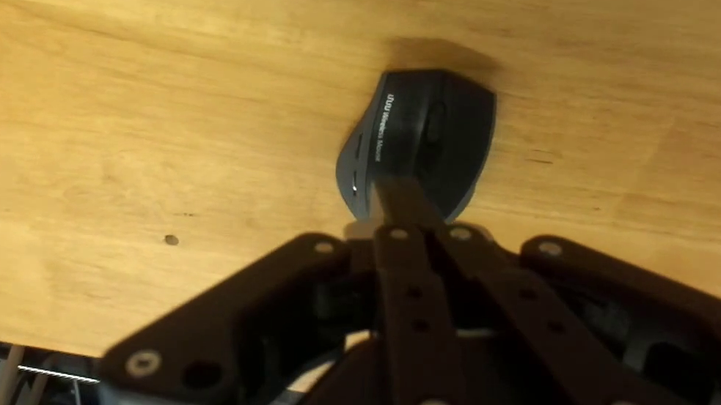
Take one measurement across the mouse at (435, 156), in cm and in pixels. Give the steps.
True size ≈ 5.8 cm
Opposite edges: (356, 125), (480, 174)
Size in the image = √((480 − 356)² + (174 − 125)²) = 133 px
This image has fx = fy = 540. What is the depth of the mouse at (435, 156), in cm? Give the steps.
Distance = focal length × true size / size in the image = 540 × 5.8 / 133 = 23.5 cm
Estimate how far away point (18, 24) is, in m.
0.250
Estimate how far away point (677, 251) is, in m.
0.295
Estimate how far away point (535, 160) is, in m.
0.268
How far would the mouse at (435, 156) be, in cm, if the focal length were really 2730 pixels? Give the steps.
Distance = focal length × true size / size in the image = 2730 × 5.8 / 133 = 119.1 cm
